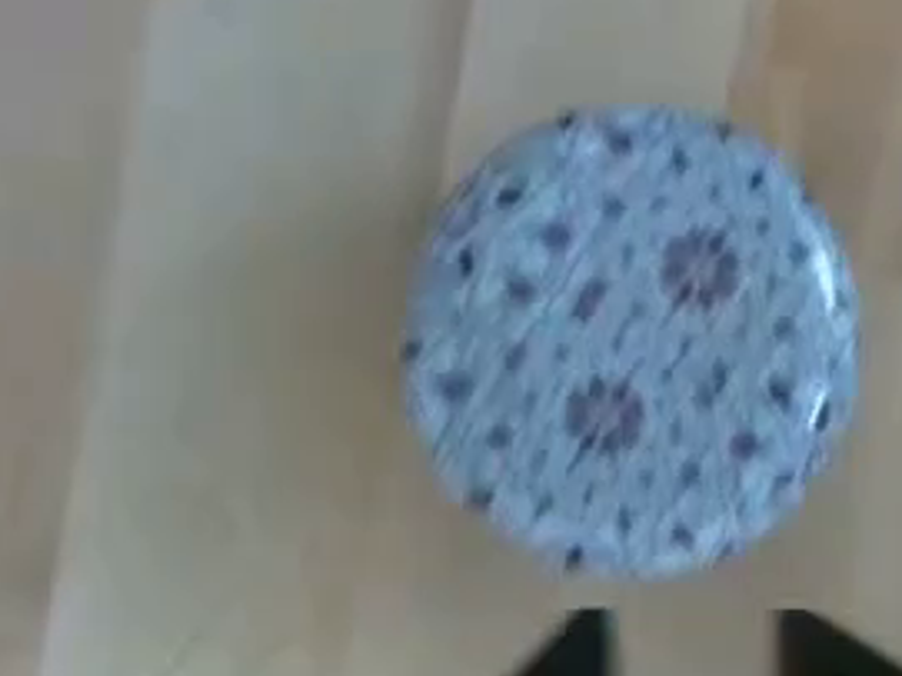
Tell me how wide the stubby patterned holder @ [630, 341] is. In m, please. 0.050 meters.
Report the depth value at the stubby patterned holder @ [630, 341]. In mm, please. 118 millimeters.
